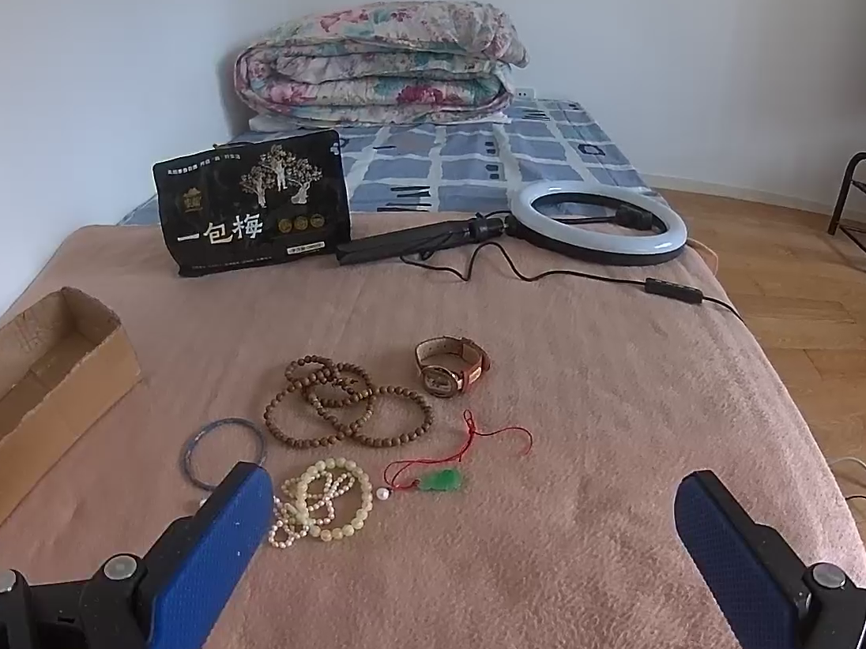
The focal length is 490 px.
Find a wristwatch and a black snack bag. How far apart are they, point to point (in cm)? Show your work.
Wristwatch: at (441, 380), depth ≈ 38.9 cm
Black snack bag: at (235, 205), depth ≈ 51.8 cm
Gap across the image ≈ 31.6 cm
Depth gap = 51.8 − 38.9 = 12.9 cm
Straight-line distance = √(gap across the image² + depth gap²) = √(31.6² + 12.9²) = 34.1 cm
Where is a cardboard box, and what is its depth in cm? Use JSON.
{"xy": [59, 398], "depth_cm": 29.0}
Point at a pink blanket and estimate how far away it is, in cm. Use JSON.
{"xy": [525, 633], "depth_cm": 23.6}
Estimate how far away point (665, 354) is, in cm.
43.4
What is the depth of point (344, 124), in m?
1.146
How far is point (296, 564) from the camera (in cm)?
26.5
